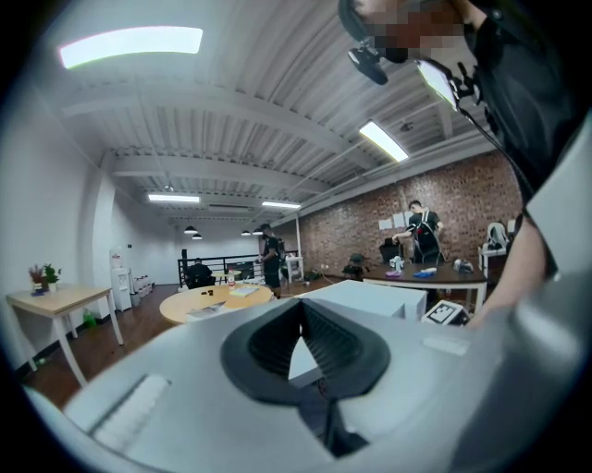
Camera-wise, the point at (293, 280) or the point at (353, 265), which is closer?
a: the point at (293, 280) b: the point at (353, 265)
b

Camera-wise, the point at (191, 246) or the point at (358, 295), which is closer?
a: the point at (191, 246) b: the point at (358, 295)
b

Camera-wise, the point at (331, 230) or the point at (277, 186), which is closer?
a: the point at (277, 186) b: the point at (331, 230)
a

